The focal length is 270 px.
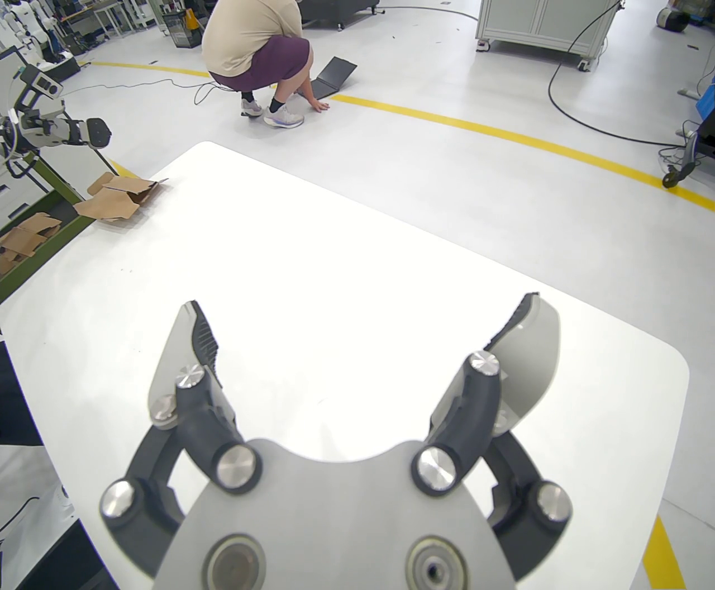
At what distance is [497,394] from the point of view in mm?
69

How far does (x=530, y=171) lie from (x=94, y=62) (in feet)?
18.155

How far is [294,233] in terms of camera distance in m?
0.467

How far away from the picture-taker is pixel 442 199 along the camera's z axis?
4.317 ft

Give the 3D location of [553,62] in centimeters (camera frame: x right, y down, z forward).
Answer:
(173.4, -182.4, 199.8)

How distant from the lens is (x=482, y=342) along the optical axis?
1.079 feet

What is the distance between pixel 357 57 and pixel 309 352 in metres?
3.045

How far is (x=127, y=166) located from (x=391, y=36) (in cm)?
281.7

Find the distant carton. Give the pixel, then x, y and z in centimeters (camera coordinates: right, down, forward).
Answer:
(119, 195), at (-48.2, -18.5, 54.6)

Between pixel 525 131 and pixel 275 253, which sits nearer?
pixel 275 253

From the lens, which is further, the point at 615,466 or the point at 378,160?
the point at 378,160

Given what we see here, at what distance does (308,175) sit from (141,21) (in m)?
5.111

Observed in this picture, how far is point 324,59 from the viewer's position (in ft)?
8.170

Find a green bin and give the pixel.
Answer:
(34, 246)

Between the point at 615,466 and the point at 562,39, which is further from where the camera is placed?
the point at 562,39

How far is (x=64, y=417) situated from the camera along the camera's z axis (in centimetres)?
35.0

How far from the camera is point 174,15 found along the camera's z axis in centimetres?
275.9

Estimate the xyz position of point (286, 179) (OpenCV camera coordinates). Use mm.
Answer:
(-124, -212, 547)

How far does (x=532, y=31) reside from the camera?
6.242 feet
